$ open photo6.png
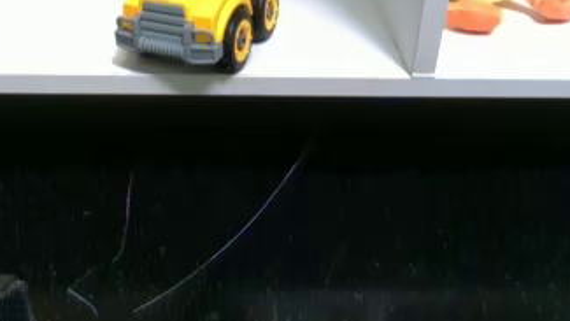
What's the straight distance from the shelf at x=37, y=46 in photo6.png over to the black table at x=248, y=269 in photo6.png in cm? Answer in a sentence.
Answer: The distance from the shelf at x=37, y=46 in photo6.png to the black table at x=248, y=269 in photo6.png is 16.9 centimetres.
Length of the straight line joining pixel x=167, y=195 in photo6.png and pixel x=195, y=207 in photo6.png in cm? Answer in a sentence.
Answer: The distance separating pixel x=167, y=195 in photo6.png and pixel x=195, y=207 in photo6.png is roughly 2.2 centimetres.
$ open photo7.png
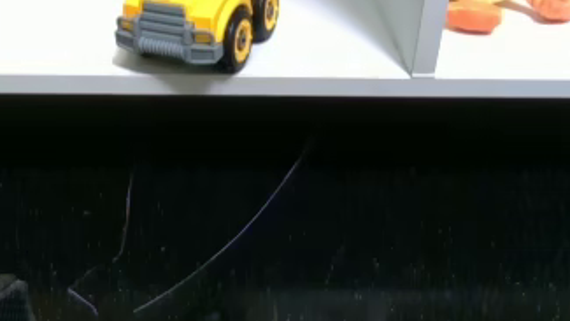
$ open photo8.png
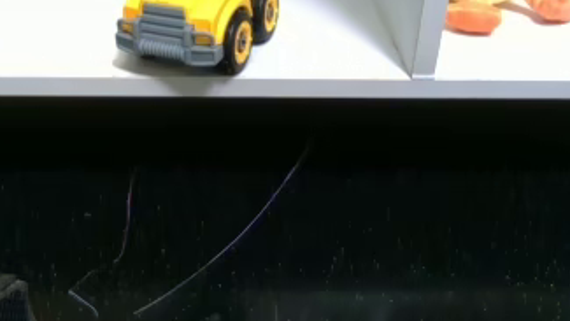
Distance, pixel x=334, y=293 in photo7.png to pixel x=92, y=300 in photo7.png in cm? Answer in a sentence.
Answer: The distance of pixel x=334, y=293 in photo7.png from pixel x=92, y=300 in photo7.png is about 12.3 centimetres.
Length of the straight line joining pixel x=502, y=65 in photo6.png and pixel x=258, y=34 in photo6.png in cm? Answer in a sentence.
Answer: The real-world distance between pixel x=502, y=65 in photo6.png and pixel x=258, y=34 in photo6.png is approximately 13.3 centimetres.
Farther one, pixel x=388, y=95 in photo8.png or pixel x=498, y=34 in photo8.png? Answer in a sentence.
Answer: Depth comparison of pixel x=388, y=95 in photo8.png and pixel x=498, y=34 in photo8.png: the farther is pixel x=498, y=34 in photo8.png.
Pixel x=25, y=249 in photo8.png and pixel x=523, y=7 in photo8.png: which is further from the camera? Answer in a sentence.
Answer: Measured from the camera, the farther of pixel x=25, y=249 in photo8.png and pixel x=523, y=7 in photo8.png is pixel x=523, y=7 in photo8.png.
